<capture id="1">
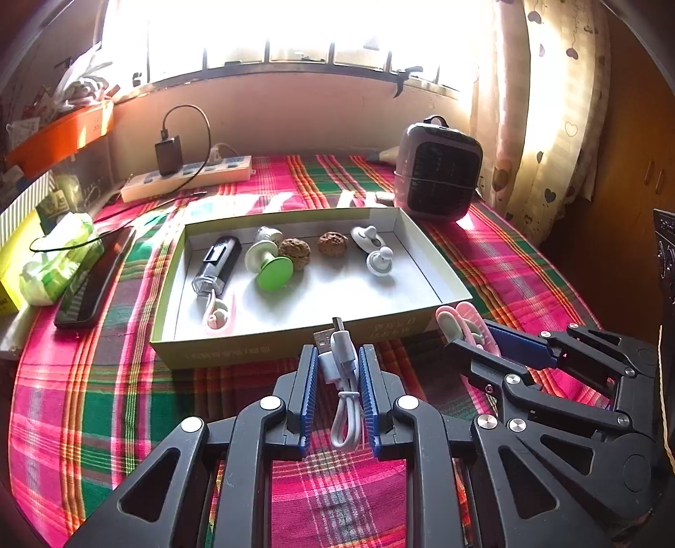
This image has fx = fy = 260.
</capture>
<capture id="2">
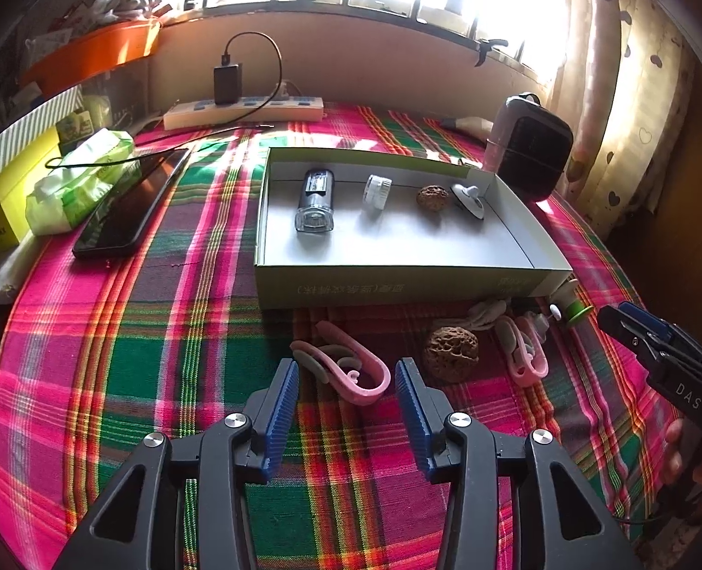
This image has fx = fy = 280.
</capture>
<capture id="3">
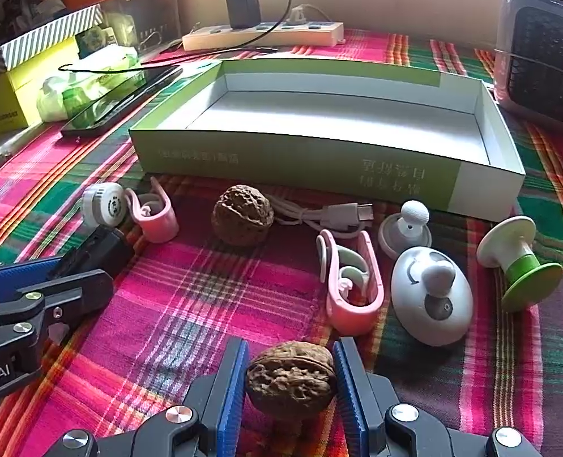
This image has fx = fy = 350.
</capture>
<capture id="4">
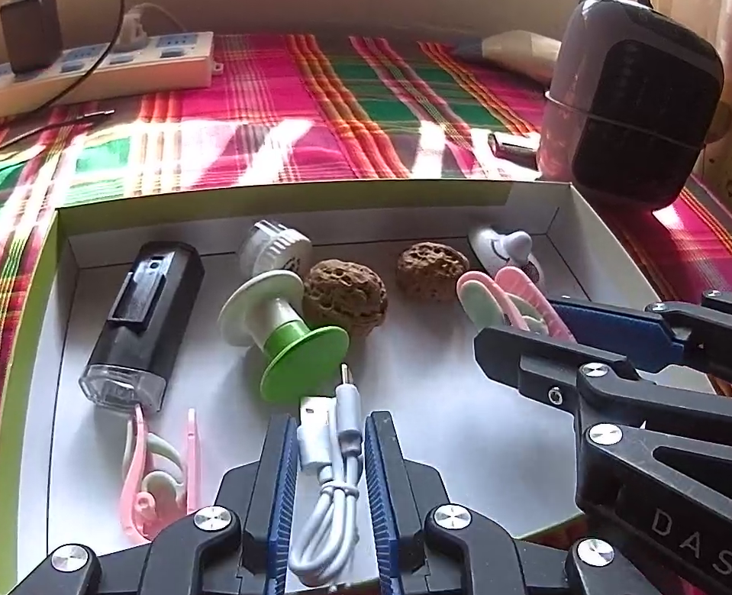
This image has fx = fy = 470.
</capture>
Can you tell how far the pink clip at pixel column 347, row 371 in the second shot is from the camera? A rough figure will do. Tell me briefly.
Roughly 13 centimeters from the viewpoint.

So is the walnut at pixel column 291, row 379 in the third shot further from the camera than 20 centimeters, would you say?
no

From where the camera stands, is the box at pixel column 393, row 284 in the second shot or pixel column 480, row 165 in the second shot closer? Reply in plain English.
The box at pixel column 393, row 284 in the second shot, by the look of it.

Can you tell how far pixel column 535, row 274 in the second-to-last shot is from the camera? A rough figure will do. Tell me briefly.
11 centimeters from the camera.

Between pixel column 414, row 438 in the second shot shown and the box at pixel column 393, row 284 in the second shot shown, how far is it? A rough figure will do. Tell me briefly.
Around 9 centimeters, point to point.

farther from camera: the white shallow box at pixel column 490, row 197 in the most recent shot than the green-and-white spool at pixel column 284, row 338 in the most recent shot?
yes

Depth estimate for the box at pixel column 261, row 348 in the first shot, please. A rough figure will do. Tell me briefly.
Somewhere near 16 centimeters.

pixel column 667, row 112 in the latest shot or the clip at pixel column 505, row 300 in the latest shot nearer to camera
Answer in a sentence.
I'd say the clip at pixel column 505, row 300 in the latest shot.

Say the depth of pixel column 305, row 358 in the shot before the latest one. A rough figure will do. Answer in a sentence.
The depth is 10 centimeters.

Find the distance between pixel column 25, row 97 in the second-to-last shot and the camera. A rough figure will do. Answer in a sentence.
That's 37 centimeters.

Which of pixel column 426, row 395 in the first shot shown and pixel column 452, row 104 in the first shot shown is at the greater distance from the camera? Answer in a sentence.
Pixel column 452, row 104 in the first shot shown is farther.

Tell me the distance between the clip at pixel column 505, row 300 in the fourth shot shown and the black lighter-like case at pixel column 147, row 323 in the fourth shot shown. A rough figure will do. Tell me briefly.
Best guess: 12 centimeters.

